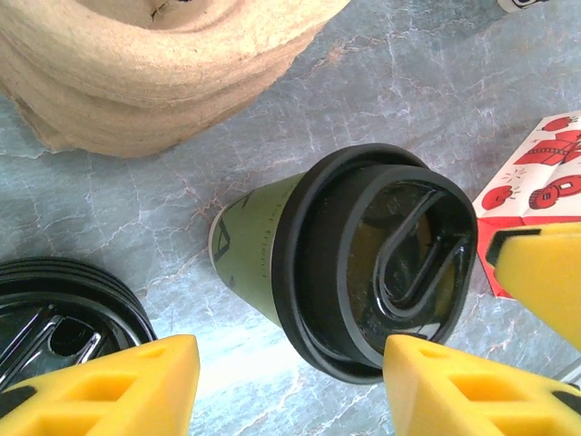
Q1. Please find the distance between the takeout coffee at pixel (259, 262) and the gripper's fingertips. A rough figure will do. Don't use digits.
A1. Forty-six millimetres.

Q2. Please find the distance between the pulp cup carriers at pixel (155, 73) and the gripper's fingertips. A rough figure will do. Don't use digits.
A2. Seventy-five millimetres.

